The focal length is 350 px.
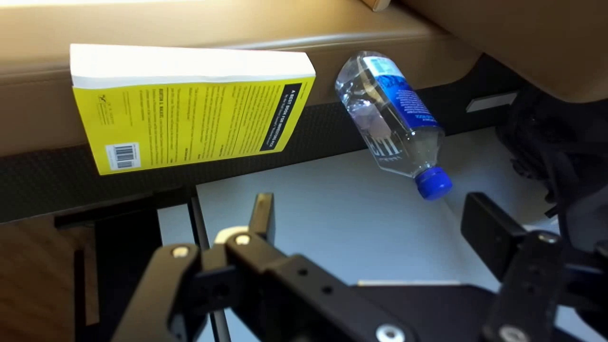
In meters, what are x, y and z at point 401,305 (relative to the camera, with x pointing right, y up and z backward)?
(0.024, -0.034, -0.088)

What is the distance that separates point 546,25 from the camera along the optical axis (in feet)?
1.064

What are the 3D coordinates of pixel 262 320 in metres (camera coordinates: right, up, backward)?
(-0.013, -0.044, -0.103)

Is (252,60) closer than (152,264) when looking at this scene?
No

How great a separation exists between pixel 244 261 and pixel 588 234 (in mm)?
1335

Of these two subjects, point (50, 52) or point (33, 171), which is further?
point (33, 171)

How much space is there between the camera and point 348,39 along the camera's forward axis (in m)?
0.368

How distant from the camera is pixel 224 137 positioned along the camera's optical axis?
38.1 centimetres

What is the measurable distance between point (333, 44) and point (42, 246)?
197.2cm

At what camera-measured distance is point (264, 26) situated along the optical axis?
1.153 ft

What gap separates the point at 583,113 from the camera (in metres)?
1.007

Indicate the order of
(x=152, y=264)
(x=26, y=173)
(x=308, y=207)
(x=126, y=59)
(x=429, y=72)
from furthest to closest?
(x=308, y=207) → (x=26, y=173) → (x=429, y=72) → (x=126, y=59) → (x=152, y=264)

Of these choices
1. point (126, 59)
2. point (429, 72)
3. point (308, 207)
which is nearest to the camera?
point (126, 59)

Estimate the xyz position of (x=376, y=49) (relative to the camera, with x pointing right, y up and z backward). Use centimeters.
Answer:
(7.8, 13.6, -38.8)

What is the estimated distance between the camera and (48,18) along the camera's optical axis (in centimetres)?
32.1

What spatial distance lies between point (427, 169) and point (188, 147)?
24.5cm

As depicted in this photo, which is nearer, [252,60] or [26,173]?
[252,60]

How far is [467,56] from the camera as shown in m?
0.465

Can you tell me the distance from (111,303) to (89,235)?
1.751ft

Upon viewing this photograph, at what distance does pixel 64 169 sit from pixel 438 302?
1.454 m

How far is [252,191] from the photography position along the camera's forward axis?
163.0 centimetres

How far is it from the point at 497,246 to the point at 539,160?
1.228 meters

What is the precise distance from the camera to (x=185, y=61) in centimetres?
30.5
